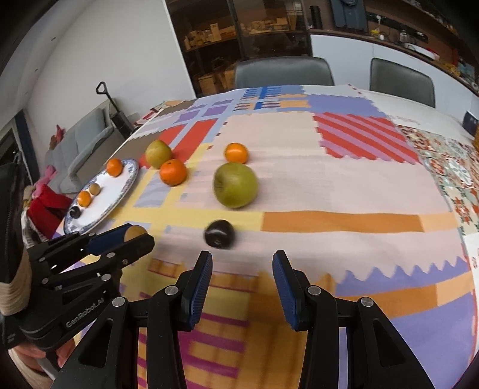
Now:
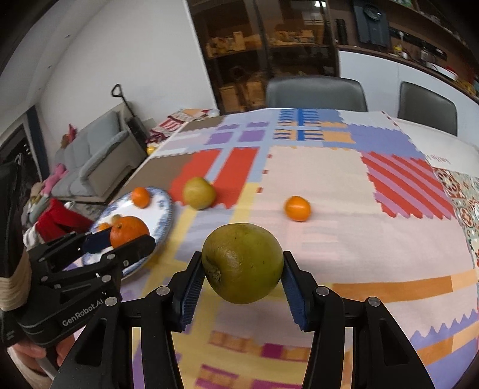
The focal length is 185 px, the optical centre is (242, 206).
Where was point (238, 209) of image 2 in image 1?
[189, 163]
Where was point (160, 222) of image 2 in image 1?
[127, 182]
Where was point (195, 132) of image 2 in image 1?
[168, 115]
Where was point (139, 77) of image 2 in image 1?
[123, 73]
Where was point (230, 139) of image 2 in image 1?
[195, 116]
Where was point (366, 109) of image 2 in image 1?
[332, 84]
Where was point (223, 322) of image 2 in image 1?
[161, 250]
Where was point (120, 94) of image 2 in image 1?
[105, 91]
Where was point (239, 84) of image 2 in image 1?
[216, 73]
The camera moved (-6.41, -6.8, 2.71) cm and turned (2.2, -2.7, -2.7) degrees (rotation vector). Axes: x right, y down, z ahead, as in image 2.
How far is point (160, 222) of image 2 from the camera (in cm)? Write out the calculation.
Same point in image 1: (127, 182)
Lens distortion: too large to triangulate
Depth ~ 27.0 cm
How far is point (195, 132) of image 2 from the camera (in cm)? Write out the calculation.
Same point in image 1: (168, 115)
Lens distortion: too large to triangulate
Depth ~ 53.8 cm
